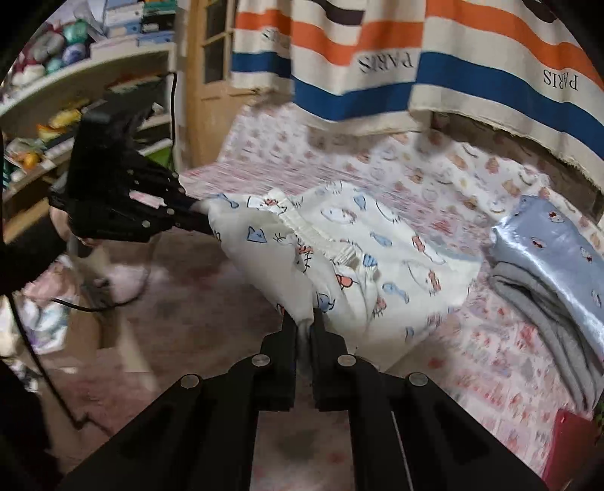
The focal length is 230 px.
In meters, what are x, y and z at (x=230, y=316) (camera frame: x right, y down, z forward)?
(-0.065, 0.056, 0.199)

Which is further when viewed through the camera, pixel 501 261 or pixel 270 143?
pixel 270 143

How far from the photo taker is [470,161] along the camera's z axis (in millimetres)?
337

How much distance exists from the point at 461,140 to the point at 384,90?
0.180m

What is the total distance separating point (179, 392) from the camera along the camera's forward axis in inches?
2.23

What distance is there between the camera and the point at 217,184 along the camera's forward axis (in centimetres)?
44.4

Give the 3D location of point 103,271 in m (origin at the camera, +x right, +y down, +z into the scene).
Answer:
(-0.275, 0.024, 0.232)

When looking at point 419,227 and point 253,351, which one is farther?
point 419,227

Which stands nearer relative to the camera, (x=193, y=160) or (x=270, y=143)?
(x=270, y=143)

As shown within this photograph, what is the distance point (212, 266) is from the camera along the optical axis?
243 millimetres

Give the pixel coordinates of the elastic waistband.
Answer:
(324, 241)

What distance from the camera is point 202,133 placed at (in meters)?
1.175

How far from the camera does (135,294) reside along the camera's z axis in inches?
8.26

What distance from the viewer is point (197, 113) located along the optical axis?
3.656 ft

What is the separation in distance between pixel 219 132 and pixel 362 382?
1.320m

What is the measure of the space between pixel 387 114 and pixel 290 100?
0.311 meters

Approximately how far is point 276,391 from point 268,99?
2.542ft

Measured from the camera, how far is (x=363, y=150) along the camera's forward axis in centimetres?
48.9
